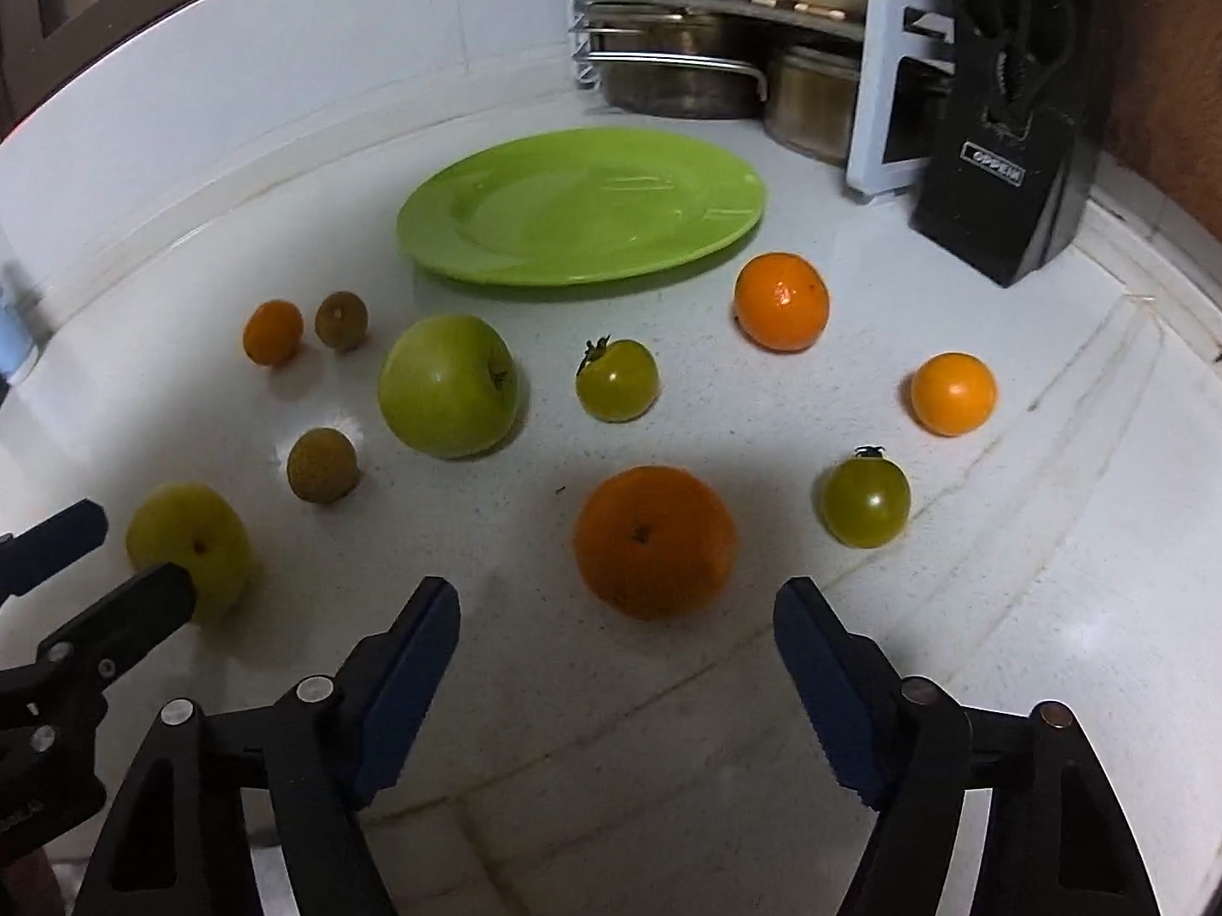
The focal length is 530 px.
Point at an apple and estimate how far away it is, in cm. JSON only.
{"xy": [449, 378], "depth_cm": 15.5}
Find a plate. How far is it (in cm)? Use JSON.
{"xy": [558, 208], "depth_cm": 30.0}
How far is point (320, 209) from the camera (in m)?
0.36
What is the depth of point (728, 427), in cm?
18.8
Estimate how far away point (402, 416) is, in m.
0.16
